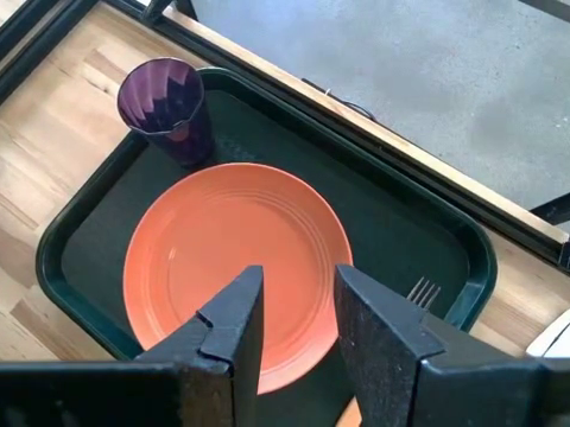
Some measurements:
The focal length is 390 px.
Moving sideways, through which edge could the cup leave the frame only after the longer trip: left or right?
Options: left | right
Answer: right
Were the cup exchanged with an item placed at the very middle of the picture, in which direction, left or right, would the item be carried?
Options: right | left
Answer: left
